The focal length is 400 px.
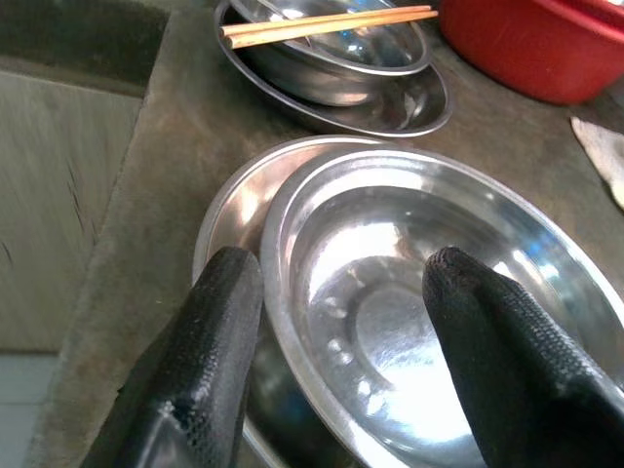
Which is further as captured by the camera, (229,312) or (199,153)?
(199,153)

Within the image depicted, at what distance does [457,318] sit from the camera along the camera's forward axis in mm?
81

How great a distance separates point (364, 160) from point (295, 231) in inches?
2.03

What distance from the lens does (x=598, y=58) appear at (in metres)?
0.391

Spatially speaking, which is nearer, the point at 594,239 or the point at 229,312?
the point at 229,312

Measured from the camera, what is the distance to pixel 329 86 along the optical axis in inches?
9.93

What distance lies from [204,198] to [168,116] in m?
0.066

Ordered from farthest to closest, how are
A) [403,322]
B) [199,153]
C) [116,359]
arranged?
[199,153] → [403,322] → [116,359]

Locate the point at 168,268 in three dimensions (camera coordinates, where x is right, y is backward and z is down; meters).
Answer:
(-0.064, -0.172, 0.018)

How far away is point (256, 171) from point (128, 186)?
0.069m

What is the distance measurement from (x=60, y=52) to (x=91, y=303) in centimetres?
30.3

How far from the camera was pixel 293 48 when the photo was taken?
0.752ft

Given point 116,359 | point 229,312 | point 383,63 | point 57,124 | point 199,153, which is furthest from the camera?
point 57,124

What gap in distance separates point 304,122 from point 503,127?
0.227 metres

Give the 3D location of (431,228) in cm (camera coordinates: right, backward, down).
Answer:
(6.0, -20.1, 0.0)

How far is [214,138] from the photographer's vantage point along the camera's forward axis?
9.19 inches

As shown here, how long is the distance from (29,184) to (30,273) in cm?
20.9

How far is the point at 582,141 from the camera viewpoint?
1.352 feet

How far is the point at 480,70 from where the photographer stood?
1.476ft

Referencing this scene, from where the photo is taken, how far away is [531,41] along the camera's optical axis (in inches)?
15.53

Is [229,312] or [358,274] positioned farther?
[358,274]

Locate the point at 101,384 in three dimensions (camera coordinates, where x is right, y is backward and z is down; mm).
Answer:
(-75, -137, 55)

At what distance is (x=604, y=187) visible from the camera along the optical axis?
1.207 feet
